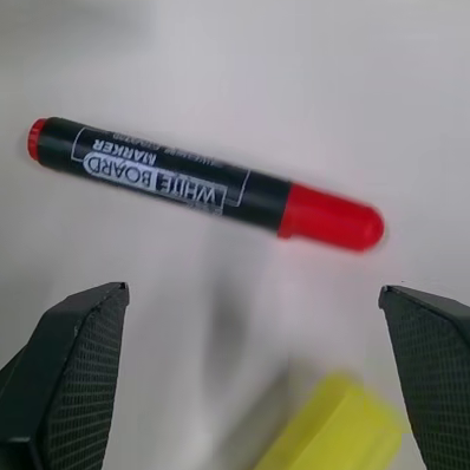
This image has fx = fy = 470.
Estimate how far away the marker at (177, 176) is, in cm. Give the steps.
Real span ~ 13.2 cm
Endpoints: (29, 132), (380, 237)
Span in pixels = sqrt((380 - 29)**2 + (237 - 132)**2) = 366 px
Depth = focal length * real span / span in pixels = 470 * 13.2 / 366 = 17.0 cm
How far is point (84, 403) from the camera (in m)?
0.07
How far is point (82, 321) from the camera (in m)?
0.07
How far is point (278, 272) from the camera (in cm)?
16.7
